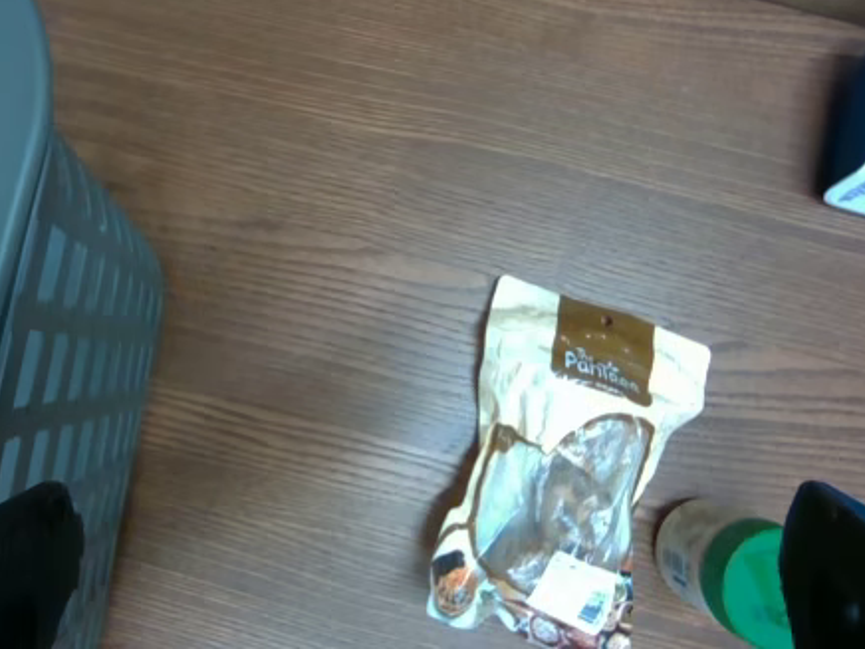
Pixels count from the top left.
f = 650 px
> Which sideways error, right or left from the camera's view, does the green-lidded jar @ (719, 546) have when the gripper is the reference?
right
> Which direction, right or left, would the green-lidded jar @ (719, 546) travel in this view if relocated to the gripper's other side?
left
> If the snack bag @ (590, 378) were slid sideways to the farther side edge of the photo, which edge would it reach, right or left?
left
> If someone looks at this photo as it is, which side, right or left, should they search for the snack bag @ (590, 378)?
right
